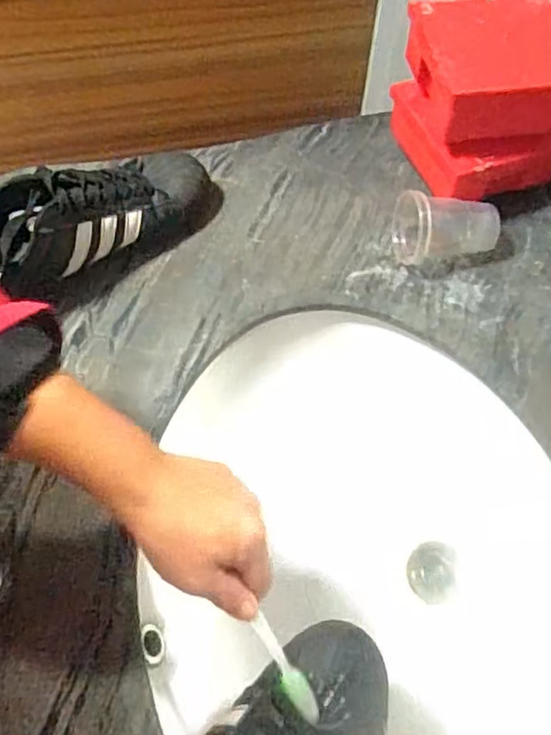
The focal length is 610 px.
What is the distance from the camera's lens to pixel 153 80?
41.84 inches

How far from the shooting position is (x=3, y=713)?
43.0 cm

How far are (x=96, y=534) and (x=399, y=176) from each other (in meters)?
0.46

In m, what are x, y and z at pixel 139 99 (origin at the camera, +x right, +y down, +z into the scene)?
(-0.240, -0.477, 1.087)

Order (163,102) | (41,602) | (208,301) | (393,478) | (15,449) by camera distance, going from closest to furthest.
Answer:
(15,449), (41,602), (208,301), (393,478), (163,102)

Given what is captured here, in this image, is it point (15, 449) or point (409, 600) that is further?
point (409, 600)

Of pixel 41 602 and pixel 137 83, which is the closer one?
pixel 41 602

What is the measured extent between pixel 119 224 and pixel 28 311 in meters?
0.23

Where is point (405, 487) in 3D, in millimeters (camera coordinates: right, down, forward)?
(136, 124, 637)

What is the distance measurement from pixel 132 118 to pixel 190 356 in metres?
0.74

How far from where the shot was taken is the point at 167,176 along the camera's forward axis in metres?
0.59

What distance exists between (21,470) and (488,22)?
1.827 ft

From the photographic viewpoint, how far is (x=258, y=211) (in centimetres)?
62.8

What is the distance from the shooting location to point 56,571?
0.47 meters

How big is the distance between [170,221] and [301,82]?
26.27 inches

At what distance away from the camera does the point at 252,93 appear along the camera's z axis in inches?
44.17

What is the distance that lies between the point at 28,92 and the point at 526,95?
833 mm

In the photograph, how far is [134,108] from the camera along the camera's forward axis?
1.10 metres

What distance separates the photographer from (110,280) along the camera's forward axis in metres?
0.58

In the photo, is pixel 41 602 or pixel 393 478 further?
pixel 393 478

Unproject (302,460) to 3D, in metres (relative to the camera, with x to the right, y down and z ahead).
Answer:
(0.029, 0.098, 0.655)

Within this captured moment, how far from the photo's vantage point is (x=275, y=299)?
577mm

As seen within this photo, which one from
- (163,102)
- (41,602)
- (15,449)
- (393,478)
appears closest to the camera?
(15,449)
